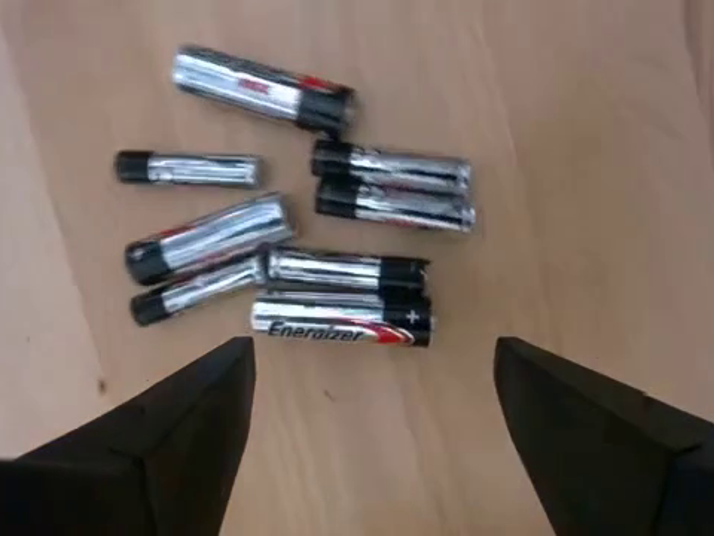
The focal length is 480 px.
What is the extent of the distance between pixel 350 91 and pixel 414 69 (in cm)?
1.9

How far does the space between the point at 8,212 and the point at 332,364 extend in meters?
0.114

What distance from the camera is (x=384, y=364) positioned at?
140 mm

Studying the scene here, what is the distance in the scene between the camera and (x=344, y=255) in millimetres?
133

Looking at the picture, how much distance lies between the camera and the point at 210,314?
0.145 metres

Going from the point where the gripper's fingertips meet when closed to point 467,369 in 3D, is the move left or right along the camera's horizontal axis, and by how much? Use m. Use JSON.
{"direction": "right", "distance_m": 0.024}

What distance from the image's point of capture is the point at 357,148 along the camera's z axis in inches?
5.05

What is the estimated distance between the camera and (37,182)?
5.80 inches

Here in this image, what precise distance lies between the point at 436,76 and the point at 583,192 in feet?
0.163

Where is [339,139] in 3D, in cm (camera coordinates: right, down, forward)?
(-0.5, -3.5, 13.1)

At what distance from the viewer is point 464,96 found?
0.129 metres

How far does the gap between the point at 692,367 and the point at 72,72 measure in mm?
195

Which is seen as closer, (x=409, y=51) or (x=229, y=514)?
(x=409, y=51)

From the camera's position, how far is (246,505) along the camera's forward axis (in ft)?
0.492

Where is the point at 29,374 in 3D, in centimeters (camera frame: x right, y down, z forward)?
(-10.9, 3.5, 15.5)

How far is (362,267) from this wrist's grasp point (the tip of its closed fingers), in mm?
30

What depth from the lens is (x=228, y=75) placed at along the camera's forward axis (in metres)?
0.126

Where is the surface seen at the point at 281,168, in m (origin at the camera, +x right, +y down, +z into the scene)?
(-0.022, -0.028, 0.138)

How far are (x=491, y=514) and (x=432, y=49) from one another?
132mm

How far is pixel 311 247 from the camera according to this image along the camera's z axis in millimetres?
139

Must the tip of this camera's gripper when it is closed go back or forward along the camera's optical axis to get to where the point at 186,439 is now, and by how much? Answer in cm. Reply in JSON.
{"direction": "back", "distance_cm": 4.4}

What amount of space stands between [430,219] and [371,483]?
0.264 feet

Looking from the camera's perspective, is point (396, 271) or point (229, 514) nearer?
point (396, 271)

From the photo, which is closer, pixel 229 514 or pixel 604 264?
pixel 604 264

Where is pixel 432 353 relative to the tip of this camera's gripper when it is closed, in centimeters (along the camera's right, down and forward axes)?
(1.4, 0.4, 2.8)
